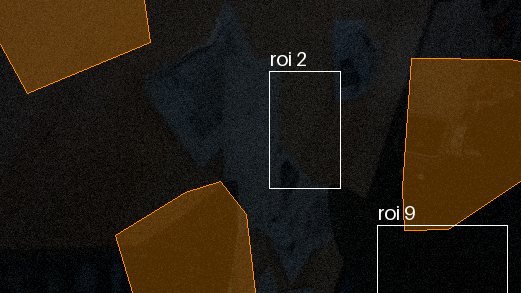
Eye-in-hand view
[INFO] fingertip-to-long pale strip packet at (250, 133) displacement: left by 17 mm, up by 16 mm, forward by 35 mm
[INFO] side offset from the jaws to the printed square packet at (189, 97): left by 40 mm
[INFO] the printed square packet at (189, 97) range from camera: 108 mm
